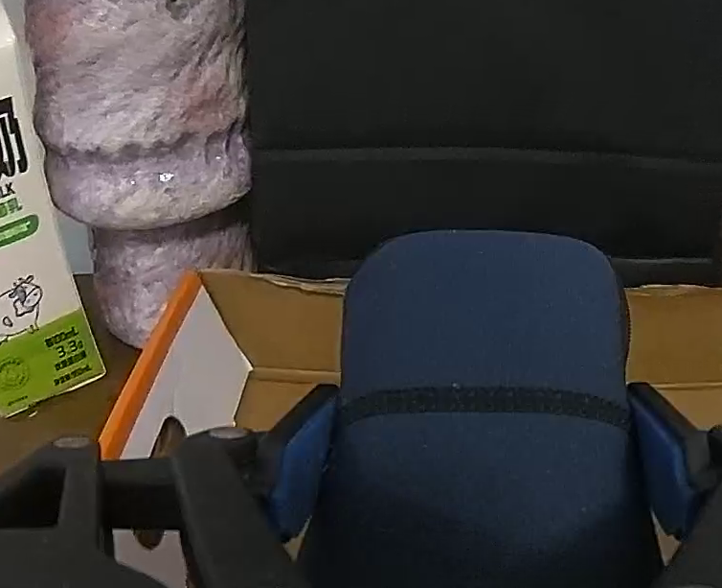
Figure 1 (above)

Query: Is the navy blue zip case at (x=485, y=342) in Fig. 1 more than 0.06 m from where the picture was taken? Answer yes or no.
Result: yes
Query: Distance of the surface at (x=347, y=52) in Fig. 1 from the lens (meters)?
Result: ~0.320 m
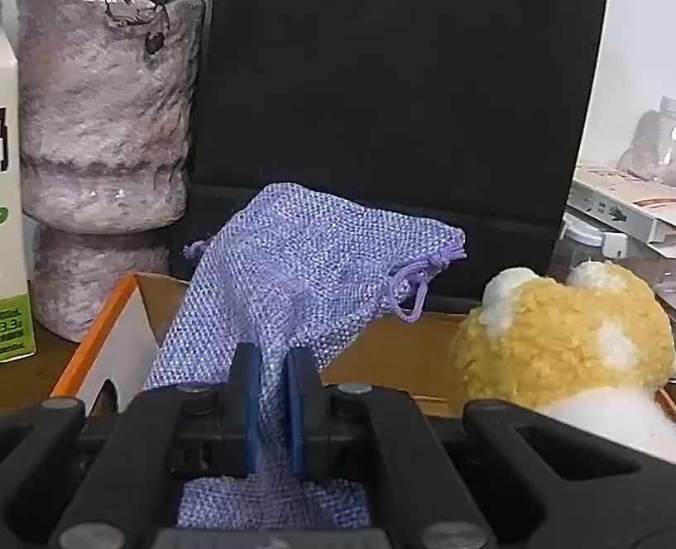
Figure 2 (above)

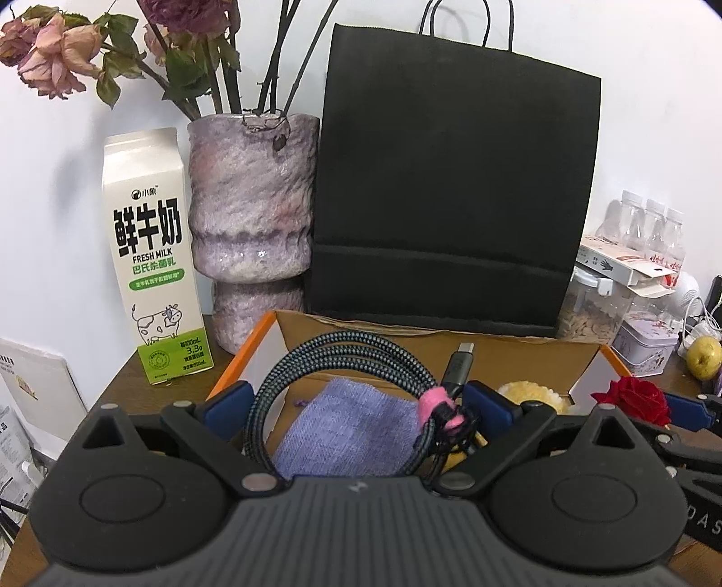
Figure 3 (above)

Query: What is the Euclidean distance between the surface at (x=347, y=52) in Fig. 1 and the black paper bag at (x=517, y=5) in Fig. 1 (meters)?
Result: ~0.082 m
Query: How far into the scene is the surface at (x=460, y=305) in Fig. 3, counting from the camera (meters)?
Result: ~0.307 m
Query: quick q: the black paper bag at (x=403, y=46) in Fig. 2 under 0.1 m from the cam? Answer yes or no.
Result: no
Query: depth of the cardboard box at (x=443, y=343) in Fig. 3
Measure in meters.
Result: ~0.283 m
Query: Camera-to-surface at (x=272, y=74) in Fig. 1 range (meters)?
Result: ~0.326 m
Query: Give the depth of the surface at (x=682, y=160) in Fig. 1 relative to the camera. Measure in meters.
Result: ~0.333 m
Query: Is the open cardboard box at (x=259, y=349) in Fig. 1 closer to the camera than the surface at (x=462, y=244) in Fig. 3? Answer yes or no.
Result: no
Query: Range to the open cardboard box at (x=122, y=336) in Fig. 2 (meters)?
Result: ~0.332 m
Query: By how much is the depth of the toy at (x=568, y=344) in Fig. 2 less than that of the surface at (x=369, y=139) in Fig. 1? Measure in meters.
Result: 0.175 m
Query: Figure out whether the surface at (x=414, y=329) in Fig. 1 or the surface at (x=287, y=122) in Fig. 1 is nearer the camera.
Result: the surface at (x=414, y=329) in Fig. 1
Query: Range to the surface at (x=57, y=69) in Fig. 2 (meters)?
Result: ~0.311 m
